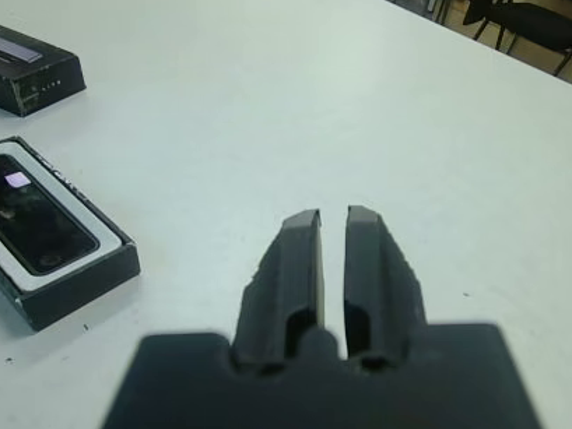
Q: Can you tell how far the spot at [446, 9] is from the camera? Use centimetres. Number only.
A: 235.3
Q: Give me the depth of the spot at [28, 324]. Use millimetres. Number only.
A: 185
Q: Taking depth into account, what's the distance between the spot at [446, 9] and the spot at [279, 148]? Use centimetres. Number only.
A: 251.4
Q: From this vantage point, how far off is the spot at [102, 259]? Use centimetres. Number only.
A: 19.0
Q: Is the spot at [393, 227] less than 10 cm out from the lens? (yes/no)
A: no
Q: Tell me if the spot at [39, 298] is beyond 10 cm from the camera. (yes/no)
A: yes
